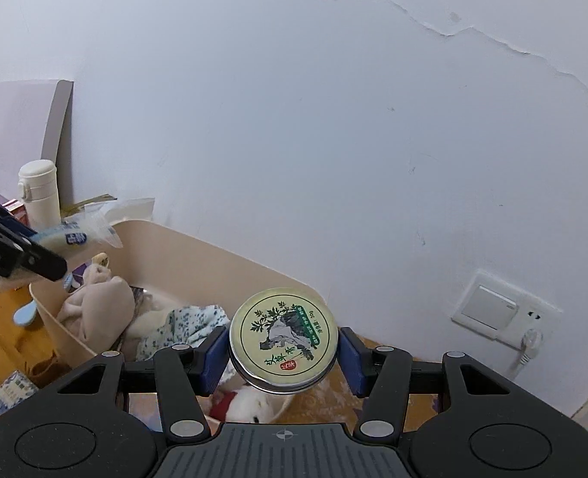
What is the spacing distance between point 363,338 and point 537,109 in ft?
1.373

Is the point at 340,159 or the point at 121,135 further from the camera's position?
the point at 121,135

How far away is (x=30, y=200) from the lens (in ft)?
1.151

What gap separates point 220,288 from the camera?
407mm

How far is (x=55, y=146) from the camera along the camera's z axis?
0.517m

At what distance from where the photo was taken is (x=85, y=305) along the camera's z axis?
302 millimetres

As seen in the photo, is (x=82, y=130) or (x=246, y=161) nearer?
(x=246, y=161)

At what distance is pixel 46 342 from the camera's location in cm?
31.5

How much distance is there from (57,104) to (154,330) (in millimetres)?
518

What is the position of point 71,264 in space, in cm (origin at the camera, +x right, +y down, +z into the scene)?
(-16.4, 1.6, 19.6)

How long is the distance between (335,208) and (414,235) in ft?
0.365

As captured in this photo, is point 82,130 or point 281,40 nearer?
point 281,40

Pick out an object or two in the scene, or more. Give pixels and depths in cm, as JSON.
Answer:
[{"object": "packet", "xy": [71, 238], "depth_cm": 19.3}, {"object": "round tin", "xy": [283, 339], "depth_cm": 12.8}]

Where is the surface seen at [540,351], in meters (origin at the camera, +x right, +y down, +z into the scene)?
(0.398, 0.171, 0.380)

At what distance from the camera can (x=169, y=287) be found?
0.436m

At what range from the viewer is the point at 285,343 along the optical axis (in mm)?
128

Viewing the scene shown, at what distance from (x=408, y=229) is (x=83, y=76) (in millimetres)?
651

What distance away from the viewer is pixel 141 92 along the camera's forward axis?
0.454m
